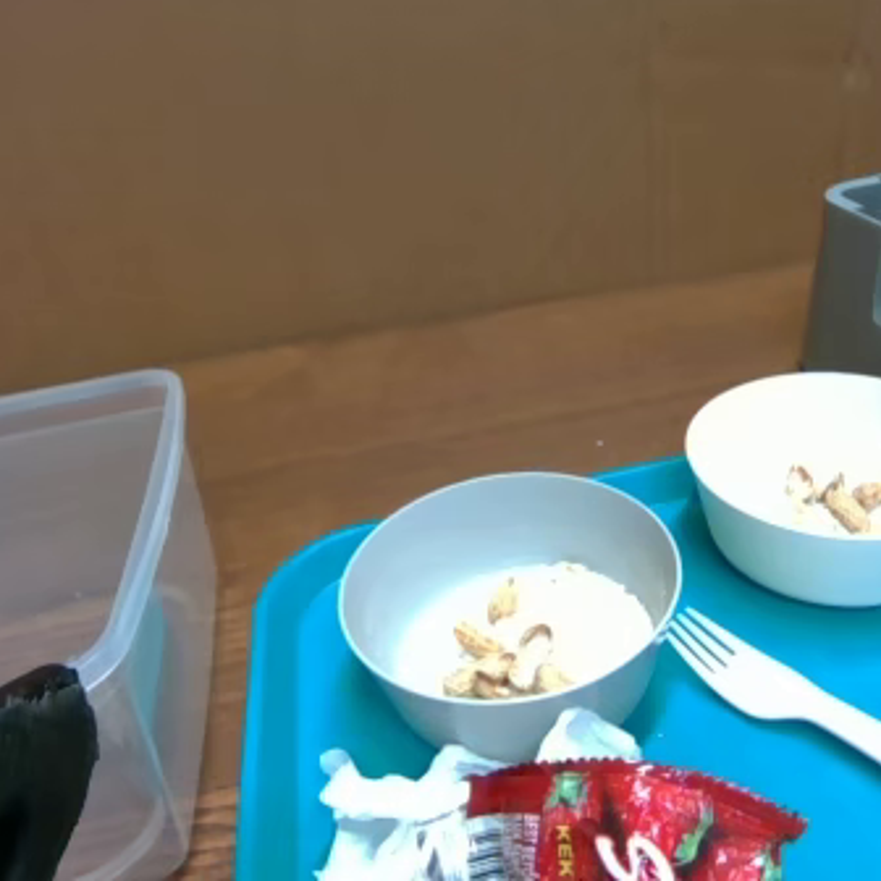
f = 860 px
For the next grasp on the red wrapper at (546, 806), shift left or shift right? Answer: right
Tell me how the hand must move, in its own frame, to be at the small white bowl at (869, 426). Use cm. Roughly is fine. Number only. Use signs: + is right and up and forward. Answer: [17, -10, 28]
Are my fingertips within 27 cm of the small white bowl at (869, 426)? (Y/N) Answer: N
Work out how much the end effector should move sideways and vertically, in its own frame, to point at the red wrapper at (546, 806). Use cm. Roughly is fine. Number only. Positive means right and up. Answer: [1, -10]
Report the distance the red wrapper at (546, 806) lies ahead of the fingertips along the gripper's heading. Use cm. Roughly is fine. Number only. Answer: 7
